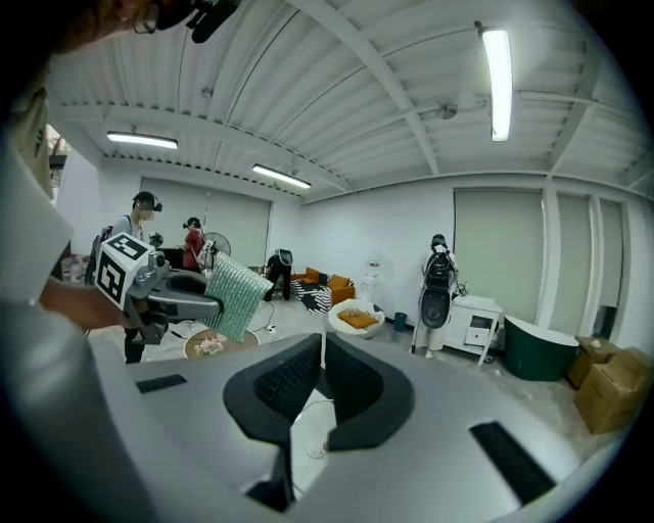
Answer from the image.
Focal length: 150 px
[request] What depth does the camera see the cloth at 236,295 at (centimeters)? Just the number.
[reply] 19.4
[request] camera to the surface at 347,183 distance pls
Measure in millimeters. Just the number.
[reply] 3379
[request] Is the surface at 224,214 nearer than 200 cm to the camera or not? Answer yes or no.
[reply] no
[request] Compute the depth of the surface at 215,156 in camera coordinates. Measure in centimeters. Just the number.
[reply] 235.4
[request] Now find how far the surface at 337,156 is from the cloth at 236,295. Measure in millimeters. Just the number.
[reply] 2903
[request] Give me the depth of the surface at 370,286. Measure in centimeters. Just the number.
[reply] 276.3
